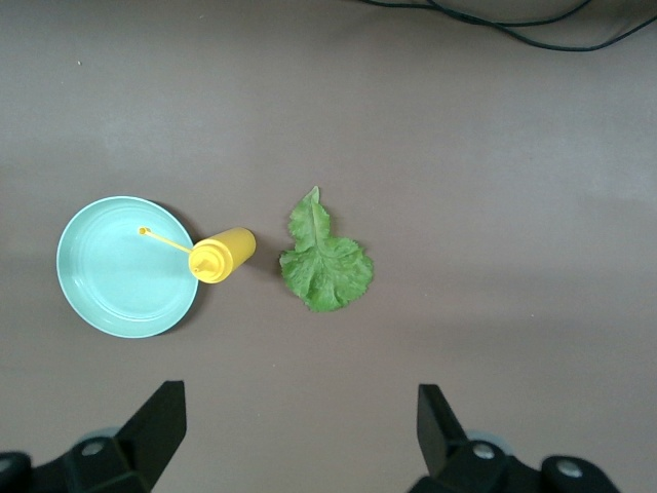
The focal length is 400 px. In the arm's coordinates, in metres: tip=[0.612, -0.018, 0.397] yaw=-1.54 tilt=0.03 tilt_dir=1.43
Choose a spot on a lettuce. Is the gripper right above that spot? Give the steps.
Lettuce: at (326, 261)
Going straight down, the gripper lands at: (328, 260)
Offset right in the image: about -0.003 m
Offset up in the image: about -0.001 m
Image right, in the arm's axes = (cos(yaw), sin(yaw)) = (cos(-1.54), sin(-1.54)) = (0.031, -1.000)
Image up, in the arm's axes = (-sin(yaw), cos(yaw)) = (1.000, 0.031)
Move = offset right * image right + offset up * image up = -0.003 * (0.031, -1.000) + (-0.001) * (1.000, 0.031) = (-0.001, 0.003) m
New position = tip + move = (0.612, -0.018) + (-0.001, 0.003) = (0.611, -0.015) m
Distance to move = sqrt((-0.001)^2 + 0.003^2) = 0.003 m
Lined up (within 0.02 m)? 0.003 < 0.02, so yes
